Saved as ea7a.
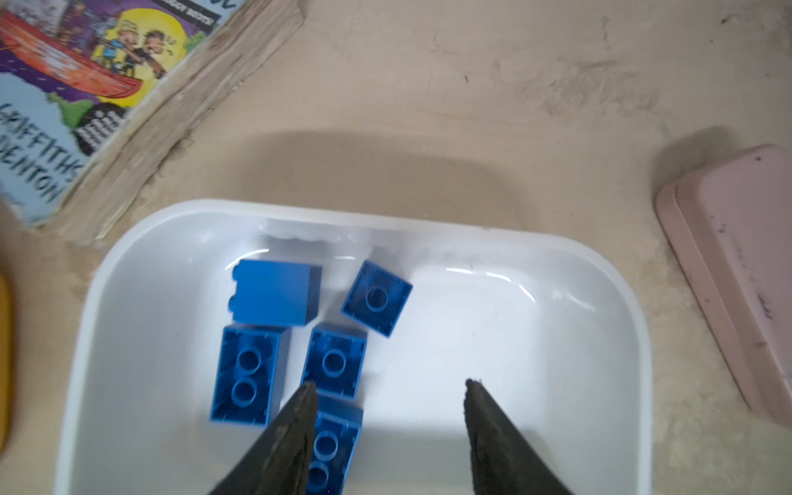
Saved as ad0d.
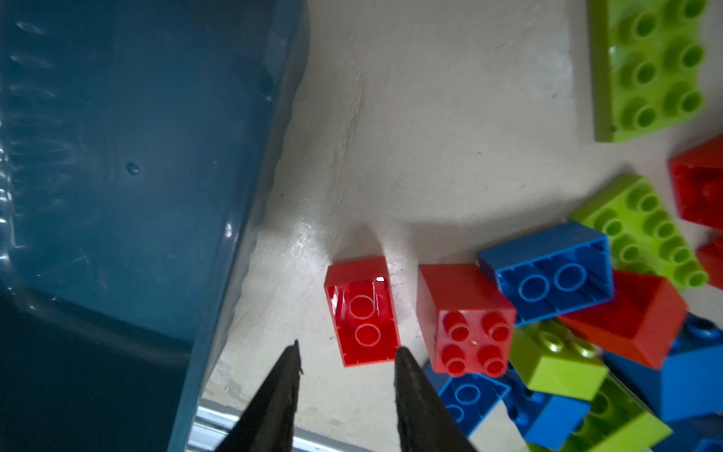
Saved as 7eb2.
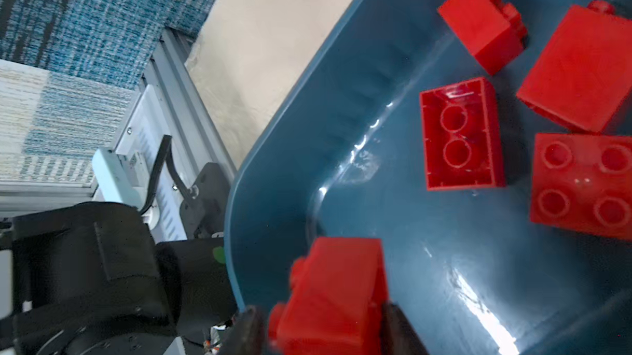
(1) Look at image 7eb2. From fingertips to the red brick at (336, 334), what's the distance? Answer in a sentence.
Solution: Measured from the fingertips, the red brick at (336, 334) is 2.1 centimeters away.
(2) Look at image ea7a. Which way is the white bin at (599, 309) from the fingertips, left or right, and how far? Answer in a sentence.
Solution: Seen from the wrist camera, the white bin at (599, 309) is offset from the fingertips by 10.3 centimeters right.
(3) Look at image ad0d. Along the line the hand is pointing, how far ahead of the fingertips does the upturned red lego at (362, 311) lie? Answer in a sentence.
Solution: For the fingertips to be even with the upturned red lego at (362, 311), the arm must advance 2.7 centimeters.
